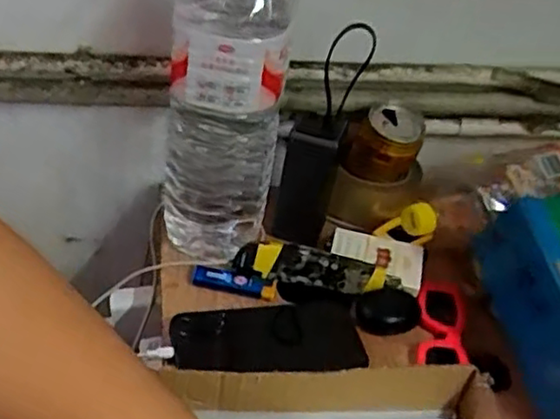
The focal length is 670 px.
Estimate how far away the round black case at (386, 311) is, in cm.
62.3
